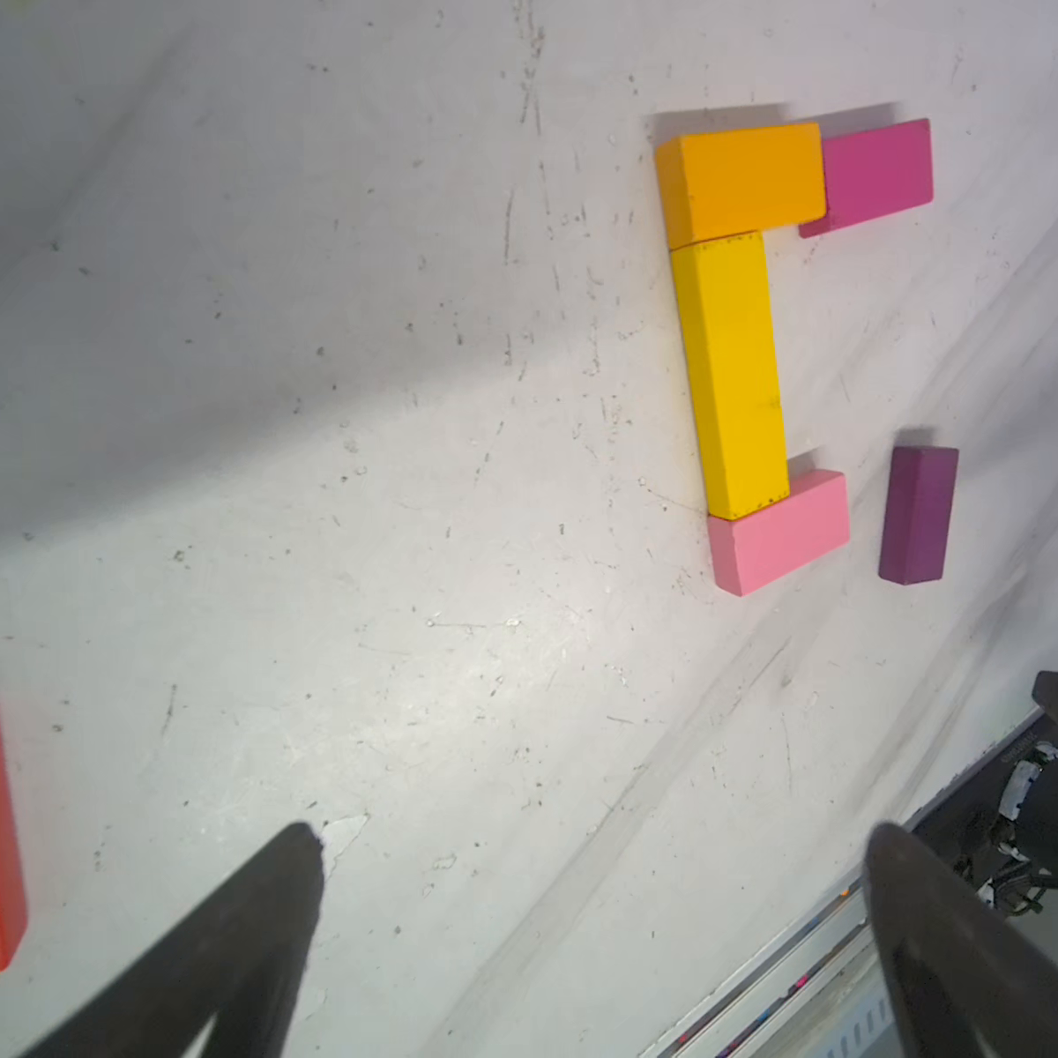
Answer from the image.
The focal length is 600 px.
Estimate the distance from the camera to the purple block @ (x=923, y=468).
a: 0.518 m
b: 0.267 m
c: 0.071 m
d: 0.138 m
b
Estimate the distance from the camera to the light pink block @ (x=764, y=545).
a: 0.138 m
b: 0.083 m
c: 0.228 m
c
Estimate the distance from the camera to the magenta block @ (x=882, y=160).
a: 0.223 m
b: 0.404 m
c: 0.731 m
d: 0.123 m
a
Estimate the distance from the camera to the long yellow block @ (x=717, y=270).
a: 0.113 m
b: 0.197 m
b
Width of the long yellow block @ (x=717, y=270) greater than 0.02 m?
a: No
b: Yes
b
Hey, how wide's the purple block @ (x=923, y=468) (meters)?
0.029 m
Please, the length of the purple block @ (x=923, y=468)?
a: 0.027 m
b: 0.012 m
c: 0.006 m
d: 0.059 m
d
